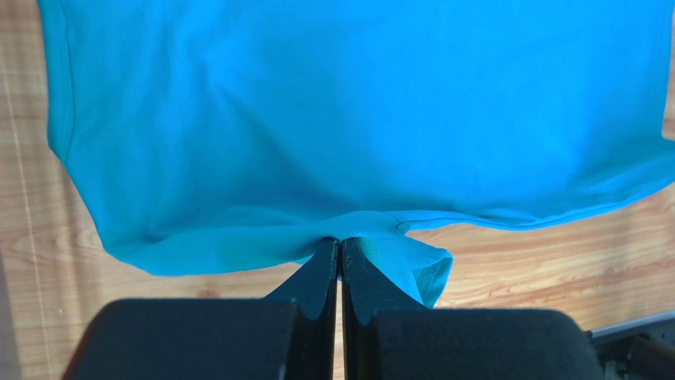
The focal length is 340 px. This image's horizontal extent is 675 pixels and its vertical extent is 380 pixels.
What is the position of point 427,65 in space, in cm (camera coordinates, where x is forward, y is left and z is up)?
(29.2, -7.3, 10.9)

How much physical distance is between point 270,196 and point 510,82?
0.248m

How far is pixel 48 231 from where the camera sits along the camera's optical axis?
8.80 inches

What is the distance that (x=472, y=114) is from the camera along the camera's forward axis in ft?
1.033

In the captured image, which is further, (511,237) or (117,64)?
(511,237)

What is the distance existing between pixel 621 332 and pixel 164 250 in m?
0.542

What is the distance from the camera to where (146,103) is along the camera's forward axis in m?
0.227

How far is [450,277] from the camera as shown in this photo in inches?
13.31

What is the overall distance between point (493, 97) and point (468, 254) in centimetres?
15.3

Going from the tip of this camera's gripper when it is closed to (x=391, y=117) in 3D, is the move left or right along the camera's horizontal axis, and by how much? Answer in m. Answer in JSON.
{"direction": "right", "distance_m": 0.042}

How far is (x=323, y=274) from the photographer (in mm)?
94

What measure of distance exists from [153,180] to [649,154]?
0.486m

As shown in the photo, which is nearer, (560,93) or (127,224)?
(127,224)

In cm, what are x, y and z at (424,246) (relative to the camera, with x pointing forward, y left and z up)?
(30.1, -7.2, -4.6)

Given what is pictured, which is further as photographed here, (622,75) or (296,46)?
(622,75)

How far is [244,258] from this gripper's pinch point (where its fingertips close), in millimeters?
119

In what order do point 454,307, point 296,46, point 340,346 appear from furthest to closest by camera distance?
point 454,307, point 296,46, point 340,346

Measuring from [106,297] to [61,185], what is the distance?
0.083 metres

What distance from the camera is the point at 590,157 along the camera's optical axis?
368 mm

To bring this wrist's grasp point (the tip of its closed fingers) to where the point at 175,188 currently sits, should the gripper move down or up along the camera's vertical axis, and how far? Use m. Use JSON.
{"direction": "up", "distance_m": 0.023}

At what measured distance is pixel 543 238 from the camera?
37.1cm

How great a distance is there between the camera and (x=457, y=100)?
1.009 feet

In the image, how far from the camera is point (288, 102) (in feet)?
0.852

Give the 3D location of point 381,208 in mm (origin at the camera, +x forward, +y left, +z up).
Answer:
(296, -34, -13)

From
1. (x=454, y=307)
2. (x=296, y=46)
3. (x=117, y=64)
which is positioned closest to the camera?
(x=117, y=64)

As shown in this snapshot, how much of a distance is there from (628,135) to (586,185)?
3.42 inches

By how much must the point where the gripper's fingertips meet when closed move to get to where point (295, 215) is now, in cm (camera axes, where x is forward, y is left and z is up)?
(11.7, 3.6, 0.2)
